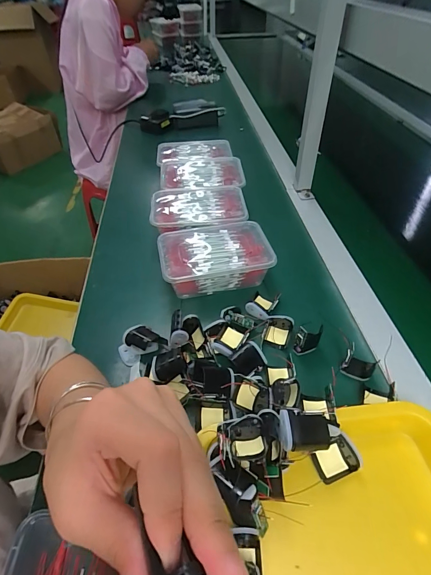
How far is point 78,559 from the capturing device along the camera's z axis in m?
0.280

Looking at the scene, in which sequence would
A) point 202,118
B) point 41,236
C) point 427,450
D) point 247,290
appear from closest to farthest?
point 427,450
point 247,290
point 202,118
point 41,236

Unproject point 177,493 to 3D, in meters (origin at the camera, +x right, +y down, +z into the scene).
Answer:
(-0.014, 0.073, 0.117)

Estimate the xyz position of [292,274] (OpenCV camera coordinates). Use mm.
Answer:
(128, -22, 541)

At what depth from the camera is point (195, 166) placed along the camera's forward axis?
677mm

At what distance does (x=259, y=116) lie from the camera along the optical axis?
107.4 centimetres

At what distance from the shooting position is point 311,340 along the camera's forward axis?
0.428 metres

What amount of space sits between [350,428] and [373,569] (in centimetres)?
11.1

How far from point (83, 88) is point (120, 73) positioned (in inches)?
5.27

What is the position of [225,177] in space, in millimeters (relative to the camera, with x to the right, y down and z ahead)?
(19, -216, 645)

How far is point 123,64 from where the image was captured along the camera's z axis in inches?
42.68

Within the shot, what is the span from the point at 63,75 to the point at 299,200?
3.028ft

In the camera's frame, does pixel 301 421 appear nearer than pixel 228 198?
Yes

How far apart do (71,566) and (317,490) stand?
226mm

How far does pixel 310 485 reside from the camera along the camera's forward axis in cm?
31.8

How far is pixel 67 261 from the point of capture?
1.083 meters

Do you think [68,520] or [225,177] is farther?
[225,177]

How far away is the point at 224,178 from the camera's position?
0.641m

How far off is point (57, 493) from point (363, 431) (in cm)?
29.8

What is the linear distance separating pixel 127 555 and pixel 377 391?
1.149 ft

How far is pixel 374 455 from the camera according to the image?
1.076 ft

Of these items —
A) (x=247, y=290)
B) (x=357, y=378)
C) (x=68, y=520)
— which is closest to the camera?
(x=68, y=520)

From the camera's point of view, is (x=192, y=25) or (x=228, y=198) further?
(x=192, y=25)
